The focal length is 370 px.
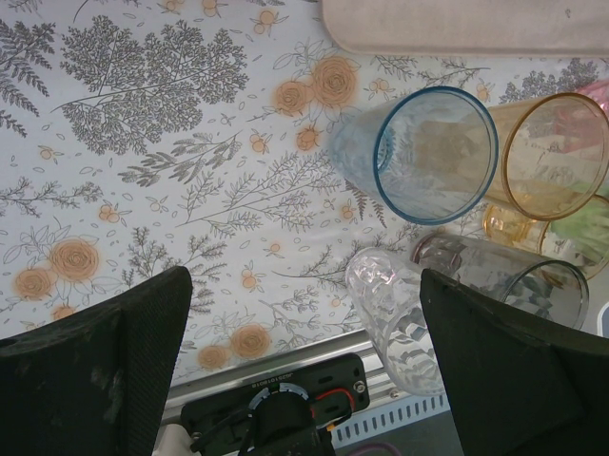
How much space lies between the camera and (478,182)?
0.781 ft

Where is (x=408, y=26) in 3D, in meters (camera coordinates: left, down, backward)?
(-0.098, -0.183, -0.334)

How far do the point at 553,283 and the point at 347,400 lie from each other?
24.2 centimetres

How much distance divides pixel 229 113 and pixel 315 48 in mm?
95

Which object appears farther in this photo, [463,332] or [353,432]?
[353,432]

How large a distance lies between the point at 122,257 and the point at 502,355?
0.328m

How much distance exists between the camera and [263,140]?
33.7 cm

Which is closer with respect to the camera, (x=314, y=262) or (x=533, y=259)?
(x=533, y=259)

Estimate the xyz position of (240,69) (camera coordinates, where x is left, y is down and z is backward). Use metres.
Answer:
(0.052, -0.137, -0.319)

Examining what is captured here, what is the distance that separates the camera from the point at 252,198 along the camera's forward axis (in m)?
0.348

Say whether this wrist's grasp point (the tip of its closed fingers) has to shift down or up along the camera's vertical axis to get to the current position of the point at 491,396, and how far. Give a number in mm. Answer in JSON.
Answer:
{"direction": "down", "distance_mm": 22}

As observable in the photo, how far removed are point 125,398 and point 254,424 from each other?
1.104 feet

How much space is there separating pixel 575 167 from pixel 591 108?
4.0 centimetres

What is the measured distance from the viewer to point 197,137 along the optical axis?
1.068ft

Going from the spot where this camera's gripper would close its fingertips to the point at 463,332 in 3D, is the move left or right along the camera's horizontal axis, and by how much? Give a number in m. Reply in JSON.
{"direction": "right", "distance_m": 0.045}

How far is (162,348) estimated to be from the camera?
11.9 cm

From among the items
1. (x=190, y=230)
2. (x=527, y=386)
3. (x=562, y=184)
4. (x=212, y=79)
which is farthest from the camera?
(x=190, y=230)

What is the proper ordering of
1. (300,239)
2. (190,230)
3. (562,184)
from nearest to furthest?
(562,184) → (190,230) → (300,239)

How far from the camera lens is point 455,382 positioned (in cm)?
11.3

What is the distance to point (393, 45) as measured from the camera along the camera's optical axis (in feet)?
1.101

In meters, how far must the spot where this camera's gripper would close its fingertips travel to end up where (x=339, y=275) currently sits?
0.240

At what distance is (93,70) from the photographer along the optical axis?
298mm

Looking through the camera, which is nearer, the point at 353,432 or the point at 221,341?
the point at 221,341

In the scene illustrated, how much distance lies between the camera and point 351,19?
1.061 feet

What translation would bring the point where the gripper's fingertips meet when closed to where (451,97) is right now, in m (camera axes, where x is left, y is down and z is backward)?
(-0.089, -0.098, -0.073)

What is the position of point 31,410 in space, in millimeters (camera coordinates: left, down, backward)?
(47, 32, -64)

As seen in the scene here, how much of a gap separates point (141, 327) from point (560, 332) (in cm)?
10.5
